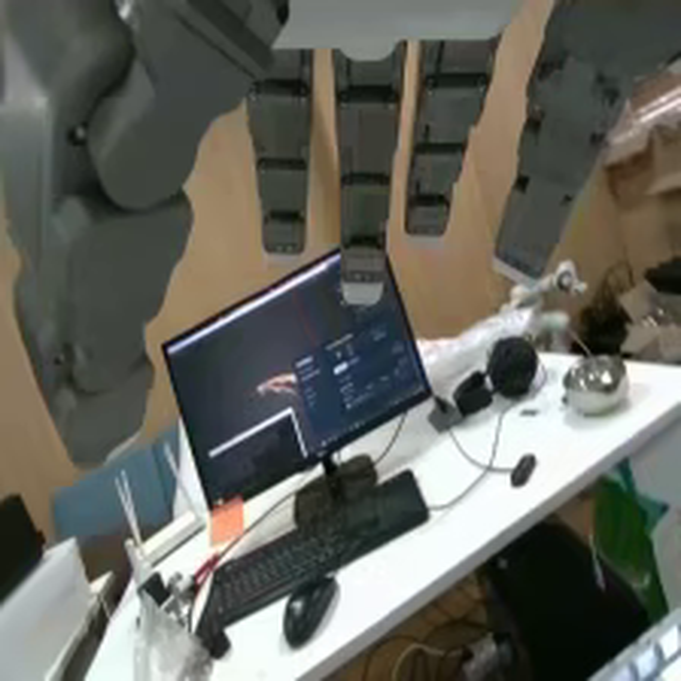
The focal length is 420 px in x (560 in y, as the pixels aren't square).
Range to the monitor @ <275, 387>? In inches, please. Somewhere near 37.7 inches.
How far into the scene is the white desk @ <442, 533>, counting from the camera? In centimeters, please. I'd say 69.3 centimeters.
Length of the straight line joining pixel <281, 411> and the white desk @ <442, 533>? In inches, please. About 16.6 inches apart.
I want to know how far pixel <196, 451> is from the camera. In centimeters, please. Pixel <196, 451> sits about 94.5 centimeters away.
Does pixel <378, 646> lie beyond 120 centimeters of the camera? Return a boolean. true
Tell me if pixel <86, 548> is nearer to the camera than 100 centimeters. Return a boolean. false
